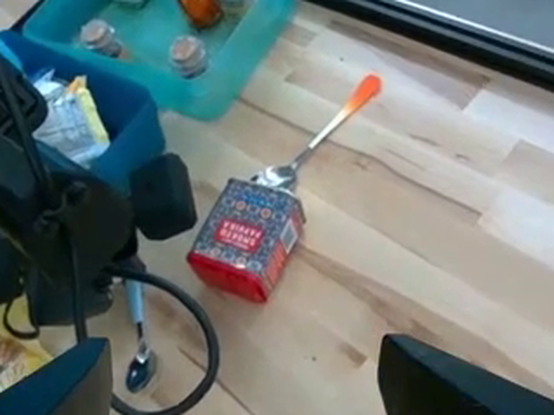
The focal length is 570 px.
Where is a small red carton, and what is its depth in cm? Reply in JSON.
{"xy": [247, 240], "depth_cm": 43.7}
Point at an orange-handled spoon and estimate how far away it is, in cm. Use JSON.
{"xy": [278, 176], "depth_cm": 49.6}
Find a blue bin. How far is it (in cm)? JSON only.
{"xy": [124, 101], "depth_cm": 54.5}
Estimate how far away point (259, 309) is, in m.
0.457
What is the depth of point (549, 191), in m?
0.425
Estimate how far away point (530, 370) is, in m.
0.377
